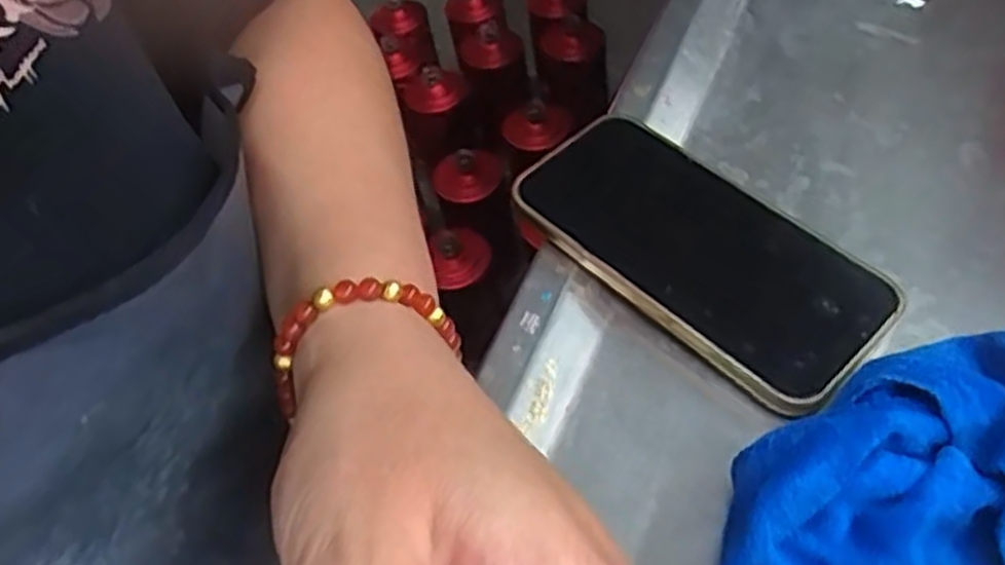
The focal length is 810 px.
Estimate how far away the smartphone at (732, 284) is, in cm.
34.1
